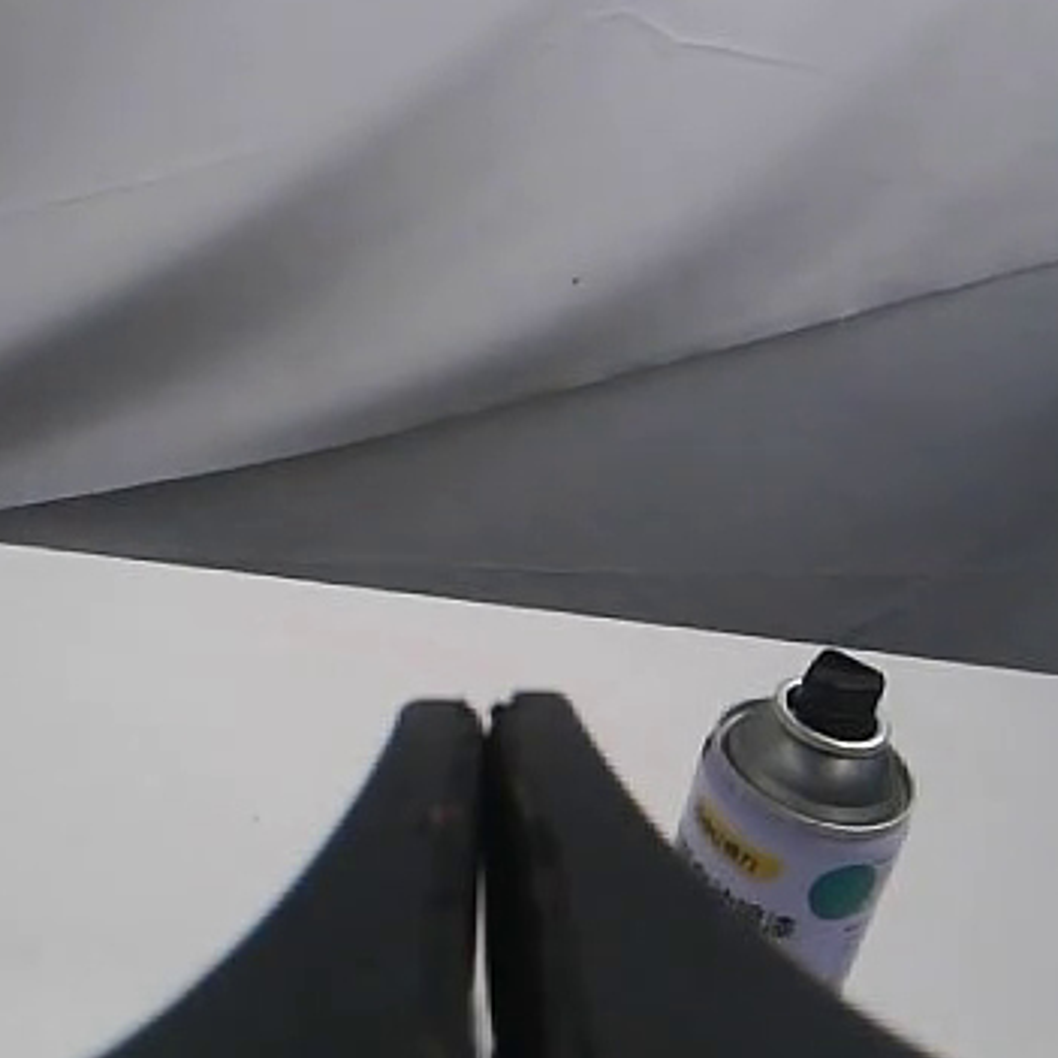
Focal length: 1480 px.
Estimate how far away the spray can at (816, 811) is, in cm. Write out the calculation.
Real size ≈ 5.7 cm
Opposite edges: (700, 762), (900, 846)
Apparent size = sqrt((900 - 700)^2 + (846 - 762)^2) = 217 px
Depth = focal length * real size / apparent size = 1480 * 5.7 / 217 = 38.9 cm
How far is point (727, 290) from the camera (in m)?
0.913
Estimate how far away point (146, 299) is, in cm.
86.2
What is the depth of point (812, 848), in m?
0.398
